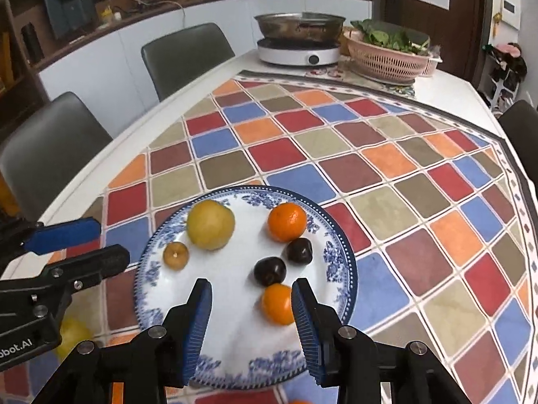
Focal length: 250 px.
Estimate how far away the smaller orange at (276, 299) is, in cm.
20.1
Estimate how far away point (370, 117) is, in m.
0.391
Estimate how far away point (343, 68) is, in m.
0.569
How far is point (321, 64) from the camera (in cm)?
54.0
